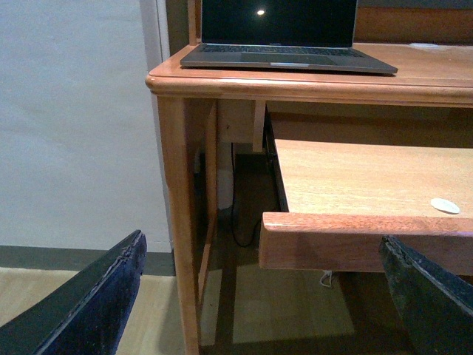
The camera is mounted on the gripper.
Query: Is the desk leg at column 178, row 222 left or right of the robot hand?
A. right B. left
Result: B.
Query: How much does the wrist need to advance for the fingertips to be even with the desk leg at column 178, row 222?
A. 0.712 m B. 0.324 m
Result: B.
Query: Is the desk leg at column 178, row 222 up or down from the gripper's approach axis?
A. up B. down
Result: B.
